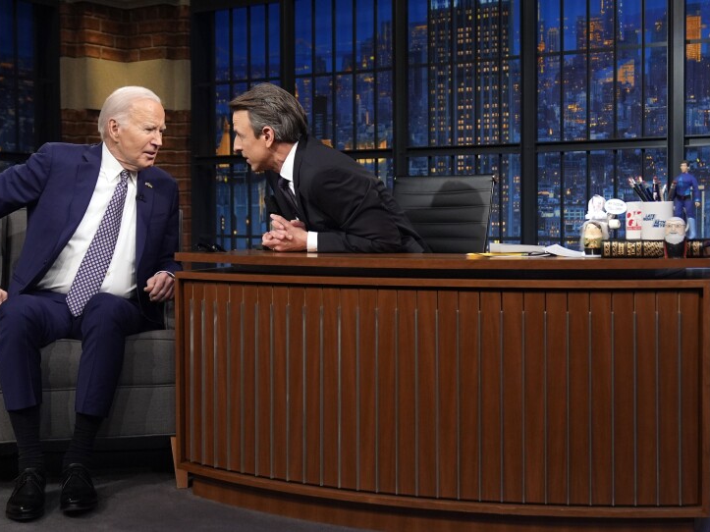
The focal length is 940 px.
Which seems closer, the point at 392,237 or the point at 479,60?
the point at 392,237

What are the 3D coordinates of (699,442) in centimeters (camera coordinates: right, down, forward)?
(87, 45, 241)

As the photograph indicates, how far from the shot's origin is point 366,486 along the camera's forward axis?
263cm

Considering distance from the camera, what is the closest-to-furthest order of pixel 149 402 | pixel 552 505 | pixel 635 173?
pixel 552 505 < pixel 149 402 < pixel 635 173

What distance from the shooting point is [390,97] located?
5.68 meters

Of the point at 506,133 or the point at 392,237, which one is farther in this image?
the point at 506,133

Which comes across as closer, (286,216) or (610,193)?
(286,216)

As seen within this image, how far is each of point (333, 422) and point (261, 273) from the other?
50 cm

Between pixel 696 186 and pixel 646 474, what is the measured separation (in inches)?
102

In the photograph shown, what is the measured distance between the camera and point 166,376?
3.06m

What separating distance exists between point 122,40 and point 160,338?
3746 millimetres

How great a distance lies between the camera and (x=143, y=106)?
124 inches

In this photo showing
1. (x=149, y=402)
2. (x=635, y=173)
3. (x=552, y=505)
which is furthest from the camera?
(x=635, y=173)

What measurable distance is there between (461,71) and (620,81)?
2.94 feet

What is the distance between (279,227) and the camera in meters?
2.99

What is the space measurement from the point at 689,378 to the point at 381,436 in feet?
2.69

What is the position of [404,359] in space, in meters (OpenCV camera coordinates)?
(0.13, 0.26, 2.57)

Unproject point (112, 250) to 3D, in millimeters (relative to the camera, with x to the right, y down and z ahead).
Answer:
(-811, -51, 3124)

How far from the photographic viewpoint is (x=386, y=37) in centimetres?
564

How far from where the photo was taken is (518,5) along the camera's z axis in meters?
5.32

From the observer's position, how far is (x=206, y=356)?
2862 millimetres

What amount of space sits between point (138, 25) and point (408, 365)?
4.37m

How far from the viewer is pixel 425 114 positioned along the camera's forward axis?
18.3ft
